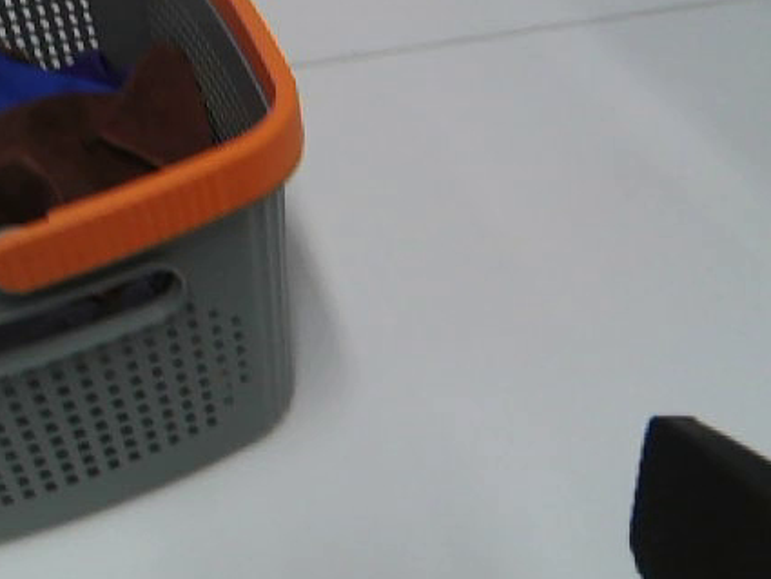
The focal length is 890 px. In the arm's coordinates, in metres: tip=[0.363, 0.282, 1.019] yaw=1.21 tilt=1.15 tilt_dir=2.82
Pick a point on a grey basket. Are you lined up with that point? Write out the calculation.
Grey basket: at (120, 387)
Where the gripper would land if it went straight down: below the picture
Offset right in the picture ≈ -0.084 m
Offset up in the picture ≈ 0.179 m
Picture right, in the arm's axes = (cos(yaw), sin(yaw)) = (cos(1.21), sin(1.21)) = (0.353, 0.936)
Picture up, in the arm's axes = (-sin(yaw), cos(yaw)) = (-0.936, 0.353)
Move = offset right × picture right + offset up × picture up = -0.084 × (0.353, 0.936) + 0.179 × (-0.936, 0.353) = (-0.197, -0.015) m
Target = tip + move = (0.363, 0.282) + (-0.197, -0.015) = (0.166, 0.267) m
Length of the move = √((-0.197)² + (-0.015)²) = 0.198 m
Lined up (within 0.02 m)? 0.198 ≥ 0.02, so no
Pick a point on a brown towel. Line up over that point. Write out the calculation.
Brown towel: at (11, 160)
Where the gripper would land if it went straight down: below the picture
Offset right in the picture ≈ -0.149 m
Offset up in the picture ≈ 0.304 m
Picture right, in the arm's axes = (cos(yaw), sin(yaw)) = (cos(1.21), sin(1.21)) = (0.353, 0.936)
Picture up, in the arm's axes = (-sin(yaw), cos(yaw)) = (-0.936, 0.353)
Move = offset right × picture right + offset up × picture up = -0.149 × (0.353, 0.936) + 0.304 × (-0.936, 0.353) = (-0.337, -0.032) m
Target = tip + move = (0.363, 0.282) + (-0.337, -0.032) = (0.026, 0.250) m
Length of the move = √((-0.337)² + (-0.032)²) = 0.339 m
Already lined up (within 0.02 m)? 0.339 ≥ 0.02, so no
